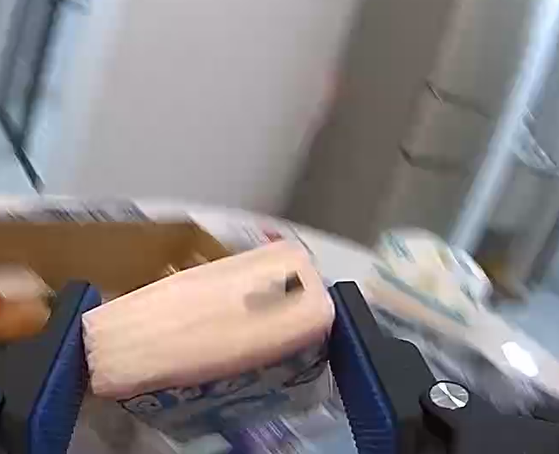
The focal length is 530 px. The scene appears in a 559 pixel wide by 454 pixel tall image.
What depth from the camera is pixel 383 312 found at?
1.725 feet

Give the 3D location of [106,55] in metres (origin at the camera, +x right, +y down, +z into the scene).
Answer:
(-0.512, -0.506, 1.452)

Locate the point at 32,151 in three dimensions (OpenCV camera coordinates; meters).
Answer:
(-1.218, -0.353, 2.394)

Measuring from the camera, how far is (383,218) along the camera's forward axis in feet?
6.138

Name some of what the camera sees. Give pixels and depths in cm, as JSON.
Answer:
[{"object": "soft tissue pack", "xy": [213, 328], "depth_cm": 10.5}, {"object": "open cardboard box", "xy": [39, 247], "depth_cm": 28.1}]

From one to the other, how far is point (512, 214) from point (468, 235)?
683mm

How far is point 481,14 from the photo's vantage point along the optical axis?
1.670 meters

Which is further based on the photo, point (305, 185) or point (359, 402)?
point (305, 185)

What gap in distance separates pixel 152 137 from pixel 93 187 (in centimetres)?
25.7

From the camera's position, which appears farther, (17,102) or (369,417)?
(17,102)

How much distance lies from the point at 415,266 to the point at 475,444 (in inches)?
21.37

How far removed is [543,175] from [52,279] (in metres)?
3.179

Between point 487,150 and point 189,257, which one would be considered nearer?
point 189,257

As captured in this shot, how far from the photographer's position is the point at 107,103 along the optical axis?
1.528m

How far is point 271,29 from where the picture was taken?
1745mm

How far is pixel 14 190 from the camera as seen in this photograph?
207.9 centimetres

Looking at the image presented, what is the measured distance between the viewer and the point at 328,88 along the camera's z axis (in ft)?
6.662

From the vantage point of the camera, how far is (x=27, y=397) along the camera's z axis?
78 mm
